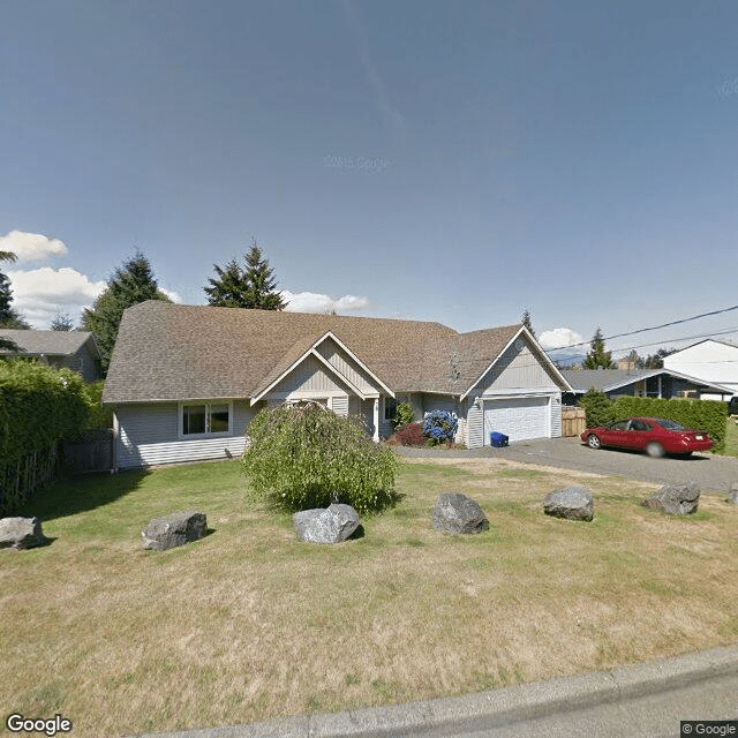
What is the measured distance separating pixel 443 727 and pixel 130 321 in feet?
68.5

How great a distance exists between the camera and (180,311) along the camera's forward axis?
21.2 meters

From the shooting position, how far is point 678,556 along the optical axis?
6910mm

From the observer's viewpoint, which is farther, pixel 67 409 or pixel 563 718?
pixel 67 409

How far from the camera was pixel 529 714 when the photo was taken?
3826 mm

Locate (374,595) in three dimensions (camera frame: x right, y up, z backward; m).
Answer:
(0.07, -3.20, -5.62)

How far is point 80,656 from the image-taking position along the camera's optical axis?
446 cm

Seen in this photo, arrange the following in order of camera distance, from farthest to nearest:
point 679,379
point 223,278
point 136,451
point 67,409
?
point 223,278, point 679,379, point 136,451, point 67,409

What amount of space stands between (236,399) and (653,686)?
15.8m

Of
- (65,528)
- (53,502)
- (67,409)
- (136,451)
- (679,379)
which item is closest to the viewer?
(65,528)

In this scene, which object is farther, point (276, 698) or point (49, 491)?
point (49, 491)

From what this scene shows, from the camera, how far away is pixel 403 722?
3.63m

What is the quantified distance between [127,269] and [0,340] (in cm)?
2893

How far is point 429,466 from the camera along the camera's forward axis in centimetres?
1553

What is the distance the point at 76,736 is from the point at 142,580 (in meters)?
2.82

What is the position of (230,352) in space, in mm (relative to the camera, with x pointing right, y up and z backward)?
(-6742, 811, -19281)

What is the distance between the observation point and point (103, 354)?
41.3m

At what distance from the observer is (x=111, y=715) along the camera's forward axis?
3684mm

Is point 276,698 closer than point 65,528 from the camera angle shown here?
Yes

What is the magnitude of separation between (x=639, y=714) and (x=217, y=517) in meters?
8.20

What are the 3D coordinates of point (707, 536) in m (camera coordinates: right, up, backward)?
(6.69, -3.32, -7.86)

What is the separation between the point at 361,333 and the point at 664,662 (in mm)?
21980

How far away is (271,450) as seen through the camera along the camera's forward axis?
29.4 feet
